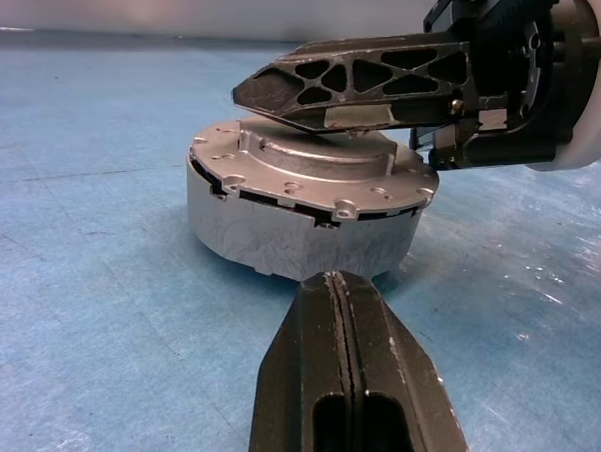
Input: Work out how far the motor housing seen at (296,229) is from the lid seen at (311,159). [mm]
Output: about 25 millimeters
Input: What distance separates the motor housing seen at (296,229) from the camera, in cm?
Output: about 11.7 centimeters
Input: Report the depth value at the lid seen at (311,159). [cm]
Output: about 12.7 centimeters
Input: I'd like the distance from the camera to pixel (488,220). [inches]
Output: about 8.0 inches
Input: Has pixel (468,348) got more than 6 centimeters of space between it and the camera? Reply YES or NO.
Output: YES
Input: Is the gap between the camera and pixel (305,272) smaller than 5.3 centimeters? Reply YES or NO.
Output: NO
